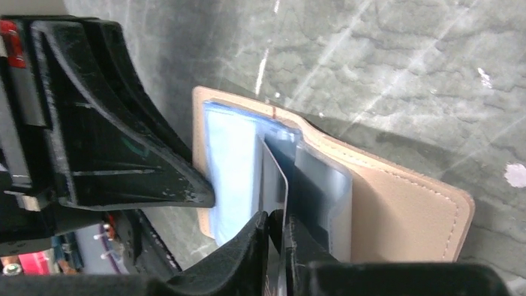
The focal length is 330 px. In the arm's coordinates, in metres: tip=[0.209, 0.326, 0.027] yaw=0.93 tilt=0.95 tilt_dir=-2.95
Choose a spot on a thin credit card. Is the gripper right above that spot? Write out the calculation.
Thin credit card: pixel (274, 184)
Spot straight below the gripper: (277, 219)
Offset right in the picture ≈ -0.007 m
Offset up in the picture ≈ 0.015 m
Picture right, in the arm's axes = (cos(yaw), sin(yaw)) = (cos(0.93), sin(0.93)) = (0.598, 0.802)
Picture up, in the arm's axes = (-sin(yaw), cos(yaw)) = (-0.802, 0.598)
Move = offset right · picture right + offset up · picture up = -0.007 · (0.598, 0.802) + 0.015 · (-0.802, 0.598) = (-0.016, 0.003) m
Goal = tip + move = (0.209, 0.326) + (-0.016, 0.003) = (0.193, 0.329) m
Length of the move = √((-0.016)² + 0.003²) = 0.016 m
Lined up (within 0.02 m)? 0.016 < 0.02, so yes
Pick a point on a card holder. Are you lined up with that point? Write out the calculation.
Card holder: pixel (411, 210)
Spot straight below the gripper: (277, 219)
Offset right in the picture ≈ 0.057 m
Offset up in the picture ≈ 0.019 m
Picture right, in the arm's axes = (cos(yaw), sin(yaw)) = (cos(0.93), sin(0.93)) = (0.598, 0.802)
Picture up, in the arm's axes = (-sin(yaw), cos(yaw)) = (-0.802, 0.598)
Move = offset right · picture right + offset up · picture up = 0.057 · (0.598, 0.802) + 0.019 · (-0.802, 0.598) = (0.019, 0.057) m
Goal = tip + move = (0.209, 0.326) + (0.019, 0.057) = (0.228, 0.383) m
Length of the move = √(0.019² + 0.057²) = 0.060 m
Lined up (within 0.02 m)? 0.060 ≥ 0.02, so no
